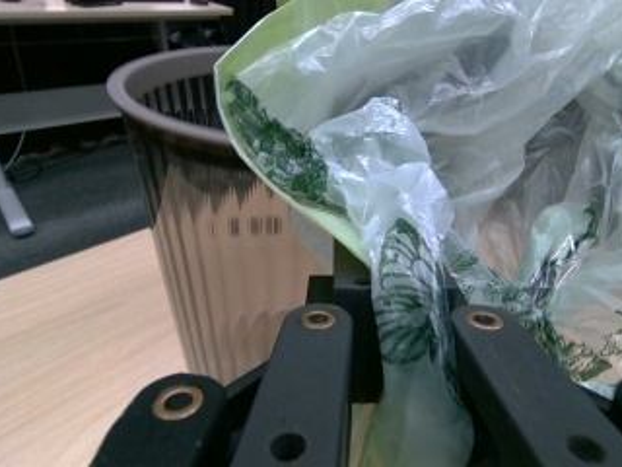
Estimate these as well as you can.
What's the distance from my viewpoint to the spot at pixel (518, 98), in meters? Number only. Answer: 0.173
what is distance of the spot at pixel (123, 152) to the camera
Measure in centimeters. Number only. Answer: 223.5
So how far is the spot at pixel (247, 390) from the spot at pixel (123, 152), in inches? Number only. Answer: 94.7
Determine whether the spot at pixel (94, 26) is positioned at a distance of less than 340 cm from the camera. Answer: yes
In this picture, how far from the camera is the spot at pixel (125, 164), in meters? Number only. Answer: 2.126
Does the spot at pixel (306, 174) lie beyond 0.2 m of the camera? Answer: no
